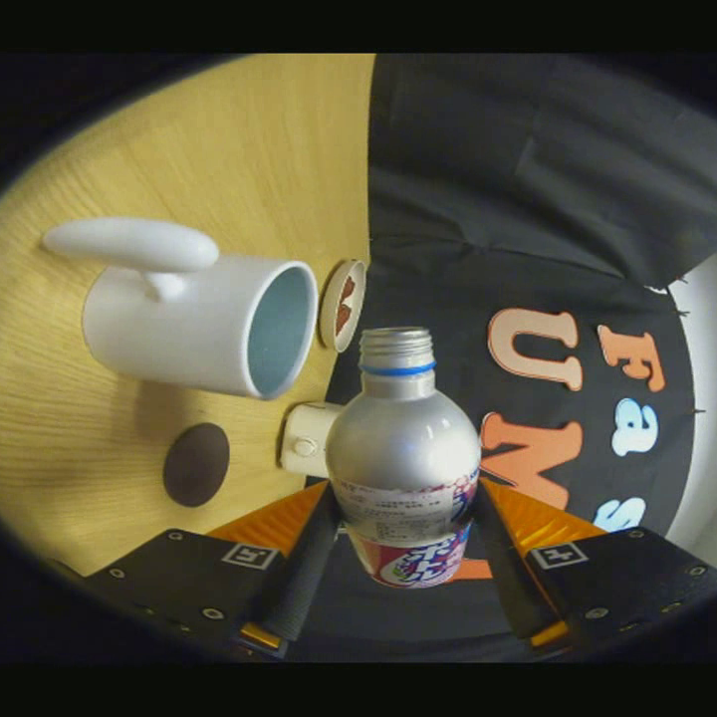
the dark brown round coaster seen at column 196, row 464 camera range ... 22 cm
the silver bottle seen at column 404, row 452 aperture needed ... 6 cm
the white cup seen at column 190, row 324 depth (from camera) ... 9 cm
